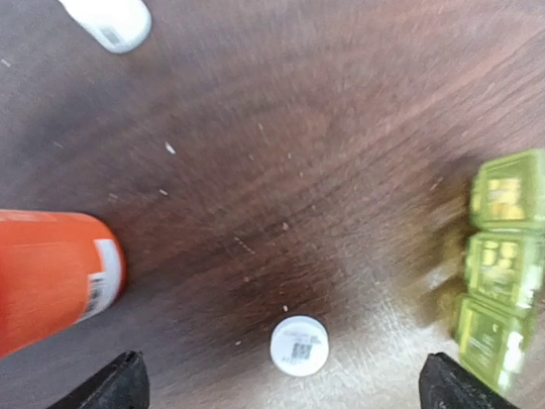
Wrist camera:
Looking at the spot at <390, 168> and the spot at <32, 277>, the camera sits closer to the spot at <32, 277>.
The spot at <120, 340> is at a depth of 15.6 cm.
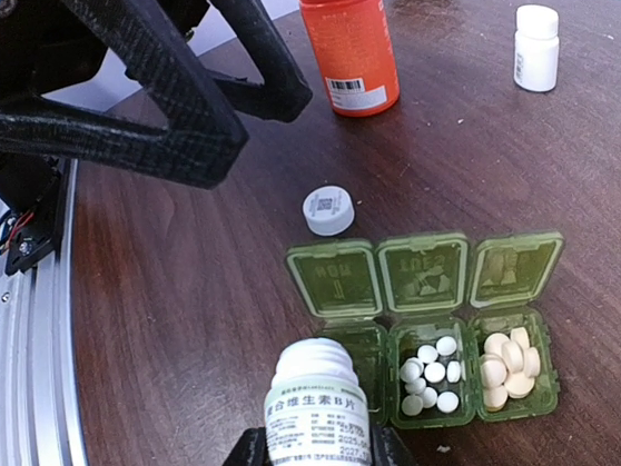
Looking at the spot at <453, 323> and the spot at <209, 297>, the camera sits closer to the spot at <453, 323>.
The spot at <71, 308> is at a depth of 21.8 cm.
